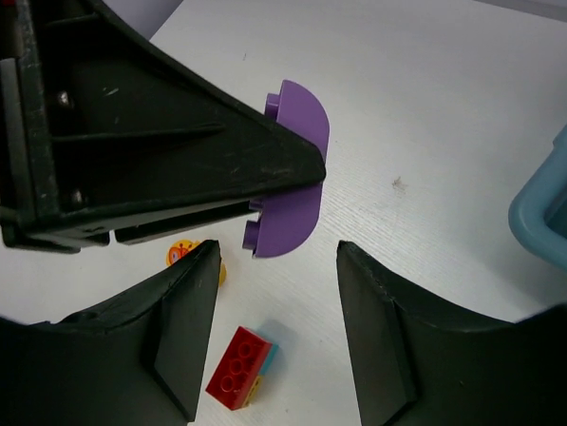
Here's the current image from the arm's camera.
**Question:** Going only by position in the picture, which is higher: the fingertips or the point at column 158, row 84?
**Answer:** the point at column 158, row 84

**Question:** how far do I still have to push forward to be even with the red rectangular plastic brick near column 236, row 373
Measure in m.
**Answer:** about 0.016 m

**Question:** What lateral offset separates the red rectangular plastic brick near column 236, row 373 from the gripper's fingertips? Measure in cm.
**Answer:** left by 3.5 cm

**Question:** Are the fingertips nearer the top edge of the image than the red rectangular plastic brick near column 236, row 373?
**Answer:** yes

